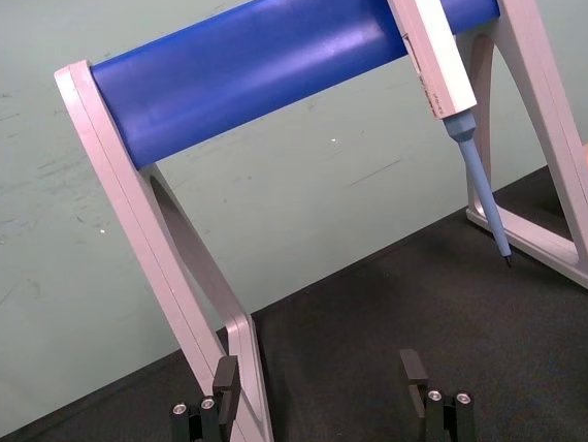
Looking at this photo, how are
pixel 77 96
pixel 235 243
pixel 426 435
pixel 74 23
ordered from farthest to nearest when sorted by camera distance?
pixel 235 243 > pixel 74 23 > pixel 77 96 > pixel 426 435

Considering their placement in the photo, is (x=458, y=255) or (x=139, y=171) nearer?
(x=139, y=171)

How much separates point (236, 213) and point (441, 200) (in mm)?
363

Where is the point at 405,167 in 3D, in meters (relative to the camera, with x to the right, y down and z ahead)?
(0.194, -0.092, 0.702)

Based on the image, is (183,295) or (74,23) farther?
(74,23)

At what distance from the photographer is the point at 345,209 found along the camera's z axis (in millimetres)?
706

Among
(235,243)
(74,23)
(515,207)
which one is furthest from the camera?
(235,243)

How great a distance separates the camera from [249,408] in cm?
25.9

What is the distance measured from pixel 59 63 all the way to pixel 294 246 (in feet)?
1.463

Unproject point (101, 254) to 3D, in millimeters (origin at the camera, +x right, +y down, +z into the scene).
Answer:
(-305, 53, 657)

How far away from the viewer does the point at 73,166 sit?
0.611 meters

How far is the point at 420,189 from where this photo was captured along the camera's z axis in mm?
717

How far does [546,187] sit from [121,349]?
682 millimetres

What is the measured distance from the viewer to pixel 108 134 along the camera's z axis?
257mm

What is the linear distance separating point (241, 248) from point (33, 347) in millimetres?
388

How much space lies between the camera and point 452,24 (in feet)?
0.851

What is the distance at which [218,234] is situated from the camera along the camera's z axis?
68.7cm

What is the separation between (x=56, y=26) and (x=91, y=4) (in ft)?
0.188

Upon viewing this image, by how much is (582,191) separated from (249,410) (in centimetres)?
26.0

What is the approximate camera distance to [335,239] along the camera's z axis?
0.717 m

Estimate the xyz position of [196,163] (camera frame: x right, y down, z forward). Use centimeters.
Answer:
(-15.3, -9.0, 64.6)

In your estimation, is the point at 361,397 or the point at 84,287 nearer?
the point at 361,397

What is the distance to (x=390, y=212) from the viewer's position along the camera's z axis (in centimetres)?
71.9
